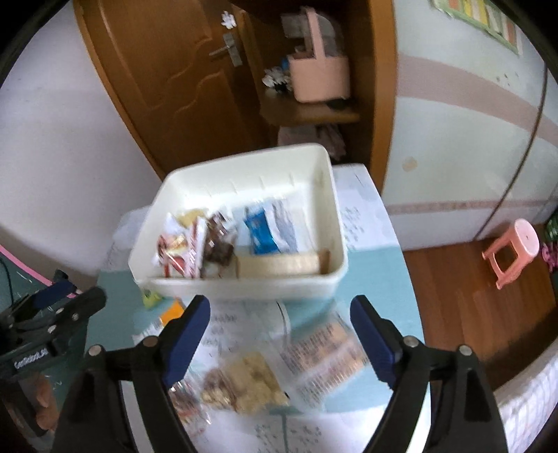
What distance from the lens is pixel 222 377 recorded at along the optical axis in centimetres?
20.6

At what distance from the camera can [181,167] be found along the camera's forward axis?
4.250 ft

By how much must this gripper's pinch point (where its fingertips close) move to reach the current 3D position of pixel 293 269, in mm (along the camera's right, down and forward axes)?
(16, 1, 143)

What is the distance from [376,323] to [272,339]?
211mm

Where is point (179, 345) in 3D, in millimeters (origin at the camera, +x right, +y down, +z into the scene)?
(-40, 42, 71)

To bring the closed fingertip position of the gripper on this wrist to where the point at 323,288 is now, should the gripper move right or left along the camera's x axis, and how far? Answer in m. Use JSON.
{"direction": "right", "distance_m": 0.048}

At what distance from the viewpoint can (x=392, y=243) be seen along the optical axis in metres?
0.301

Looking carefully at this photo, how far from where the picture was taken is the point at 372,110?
406mm

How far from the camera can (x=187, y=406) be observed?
0.661 ft

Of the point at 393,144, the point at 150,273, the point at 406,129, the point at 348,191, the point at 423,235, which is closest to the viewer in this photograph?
the point at 150,273

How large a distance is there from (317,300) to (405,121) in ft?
1.620

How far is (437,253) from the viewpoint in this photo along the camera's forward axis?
91.4 cm

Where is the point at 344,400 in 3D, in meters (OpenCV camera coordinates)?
(0.079, 0.195, 0.197)

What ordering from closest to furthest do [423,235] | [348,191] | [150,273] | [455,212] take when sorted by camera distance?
[150,273]
[348,191]
[455,212]
[423,235]

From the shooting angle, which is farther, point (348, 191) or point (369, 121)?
point (369, 121)

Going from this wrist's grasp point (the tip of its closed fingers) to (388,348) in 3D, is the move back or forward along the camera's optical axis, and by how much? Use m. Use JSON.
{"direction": "back", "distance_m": 0.066}

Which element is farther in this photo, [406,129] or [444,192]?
[444,192]

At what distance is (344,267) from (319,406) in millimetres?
165

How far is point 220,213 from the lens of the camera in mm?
373

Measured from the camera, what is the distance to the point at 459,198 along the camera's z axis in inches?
24.46

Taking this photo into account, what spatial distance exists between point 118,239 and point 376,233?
0.589m

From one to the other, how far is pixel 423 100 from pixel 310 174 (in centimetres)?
37.7

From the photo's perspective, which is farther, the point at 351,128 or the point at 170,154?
the point at 170,154

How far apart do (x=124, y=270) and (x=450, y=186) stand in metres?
1.026

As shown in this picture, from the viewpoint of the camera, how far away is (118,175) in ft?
3.062

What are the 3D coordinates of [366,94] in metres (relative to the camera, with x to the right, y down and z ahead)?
(0.214, -0.357, 0.405)

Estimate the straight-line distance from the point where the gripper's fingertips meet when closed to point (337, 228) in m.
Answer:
0.151
